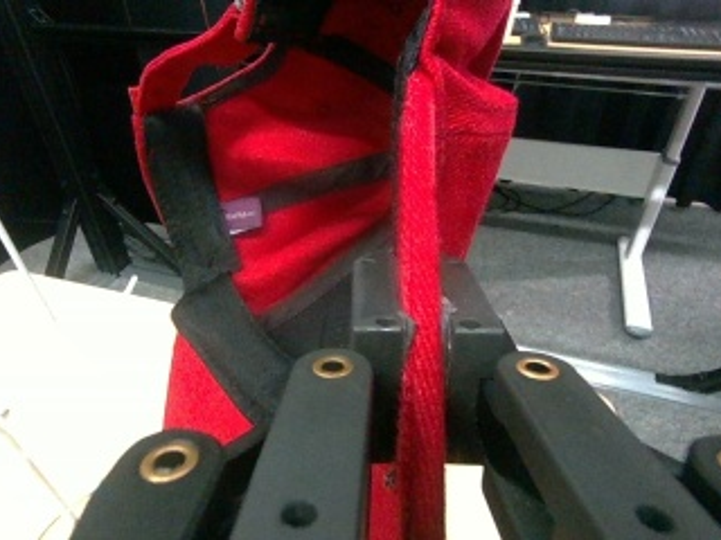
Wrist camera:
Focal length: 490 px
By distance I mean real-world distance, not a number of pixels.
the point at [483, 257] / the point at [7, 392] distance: 1.47 meters
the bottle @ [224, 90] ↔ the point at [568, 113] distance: Bottle not visible
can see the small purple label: Yes
